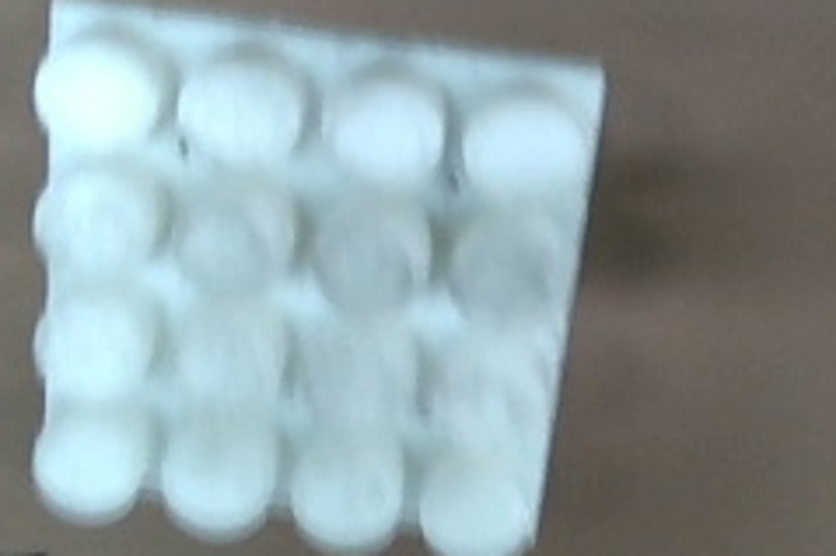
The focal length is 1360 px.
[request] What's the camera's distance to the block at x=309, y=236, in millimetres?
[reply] approx. 323 millimetres
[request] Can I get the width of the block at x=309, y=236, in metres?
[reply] approx. 0.125 metres
